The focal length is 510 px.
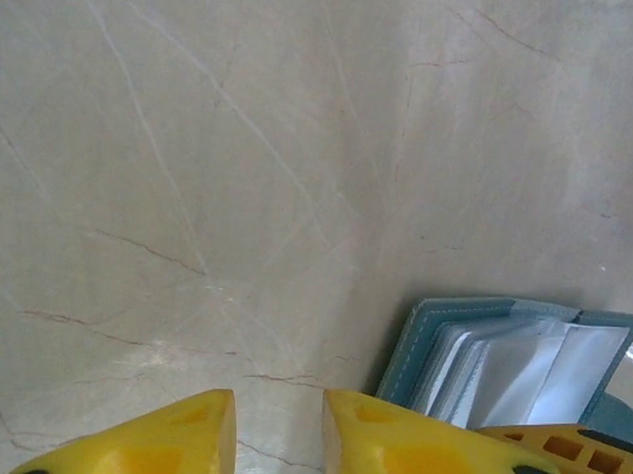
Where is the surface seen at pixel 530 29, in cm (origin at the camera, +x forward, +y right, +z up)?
(12.9, 5.3, 5.2)

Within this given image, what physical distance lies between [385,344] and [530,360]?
0.072m

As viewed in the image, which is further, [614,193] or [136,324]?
[614,193]

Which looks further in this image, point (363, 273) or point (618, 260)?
point (618, 260)

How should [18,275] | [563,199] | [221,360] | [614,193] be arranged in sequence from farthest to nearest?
[614,193]
[563,199]
[221,360]
[18,275]

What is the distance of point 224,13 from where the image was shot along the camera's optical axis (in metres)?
0.079

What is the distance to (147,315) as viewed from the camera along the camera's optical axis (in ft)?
0.308

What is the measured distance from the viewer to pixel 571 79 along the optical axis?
149 mm

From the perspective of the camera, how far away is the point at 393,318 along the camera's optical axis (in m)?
0.144

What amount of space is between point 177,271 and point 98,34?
0.044 m

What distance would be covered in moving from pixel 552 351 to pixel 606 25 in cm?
11.7

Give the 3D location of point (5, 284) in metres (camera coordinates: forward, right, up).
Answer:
(0.075, -0.048, -0.008)

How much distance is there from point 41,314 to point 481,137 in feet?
0.361

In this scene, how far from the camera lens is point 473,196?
14.3 centimetres

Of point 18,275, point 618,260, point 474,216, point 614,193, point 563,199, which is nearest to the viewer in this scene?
point 18,275

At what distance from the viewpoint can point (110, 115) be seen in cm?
7.5

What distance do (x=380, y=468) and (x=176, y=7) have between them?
2.80 inches

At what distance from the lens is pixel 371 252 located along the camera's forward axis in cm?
12.6

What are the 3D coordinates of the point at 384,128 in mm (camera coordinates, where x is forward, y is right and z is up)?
(112, 15, 24)

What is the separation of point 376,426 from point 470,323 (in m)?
0.089

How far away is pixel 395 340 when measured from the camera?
0.149 metres

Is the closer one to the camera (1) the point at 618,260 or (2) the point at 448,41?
(2) the point at 448,41

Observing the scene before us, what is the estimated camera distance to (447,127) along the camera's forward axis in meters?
0.125
